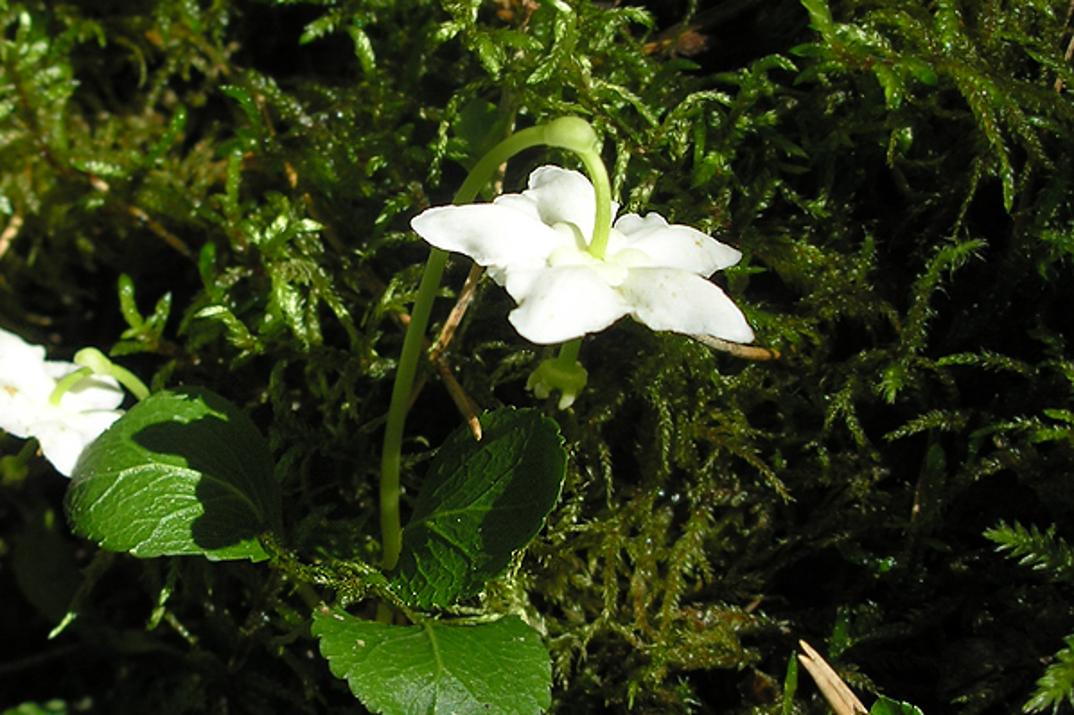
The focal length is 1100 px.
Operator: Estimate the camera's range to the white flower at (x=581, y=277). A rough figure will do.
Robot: 6 cm
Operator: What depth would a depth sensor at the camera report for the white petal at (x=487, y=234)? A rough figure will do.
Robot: 6 cm
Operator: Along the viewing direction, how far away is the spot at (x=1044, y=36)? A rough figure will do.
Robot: 8 cm
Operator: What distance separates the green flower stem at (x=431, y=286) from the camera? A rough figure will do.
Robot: 7 cm
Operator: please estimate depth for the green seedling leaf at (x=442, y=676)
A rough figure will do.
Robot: 7 cm
